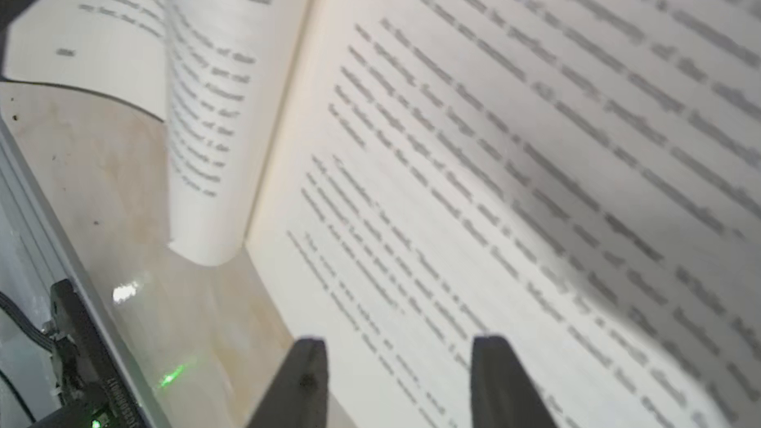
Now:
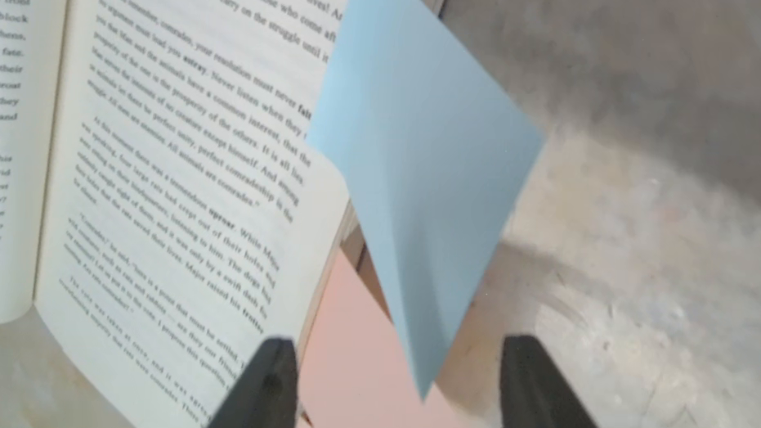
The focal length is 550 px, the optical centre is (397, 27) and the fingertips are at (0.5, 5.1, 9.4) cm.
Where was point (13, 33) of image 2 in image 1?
out of view
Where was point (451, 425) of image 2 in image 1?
out of view
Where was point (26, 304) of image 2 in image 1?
[237, 243]
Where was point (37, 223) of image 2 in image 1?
[264, 147]
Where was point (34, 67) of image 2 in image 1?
out of view
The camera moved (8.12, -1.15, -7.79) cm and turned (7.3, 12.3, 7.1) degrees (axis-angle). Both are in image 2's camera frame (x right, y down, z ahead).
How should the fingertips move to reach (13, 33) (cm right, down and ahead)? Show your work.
Match in image 1: out of view, so can't triangulate
Estimated depth ≈ 19.7 cm
Right of the camera = (x - centre x) · depth / focal length = (13 - 397) · 19.7 / 550 = -13.8 cm
Down from the camera = (y - centre y) · depth / focal length = (33 - 27) · 19.7 / 550 = 0.2 cm
Offset = (right, down, depth) - fingertips = (-13.8, 0.2, 19.7) - (0.5, 5.1, 9.4) = (-14.3, -4.9, 10.3) cm
Would closing now pinch that exact spot? no
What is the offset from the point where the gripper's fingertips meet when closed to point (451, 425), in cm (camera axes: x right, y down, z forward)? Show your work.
Match in image 1: out of view, so can't triangulate
Estimated depth ≈ 15.4 cm
Right of the camera ≈ 1.5 cm
Down from the camera ≈ 10.3 cm
Offset = (right, down, depth) - fingertips = (1.5, 10.3, 15.4) - (0.5, 5.1, 9.4) = (1.0, 5.2, 6.0) cm
Would closing now pinch that exact spot? no
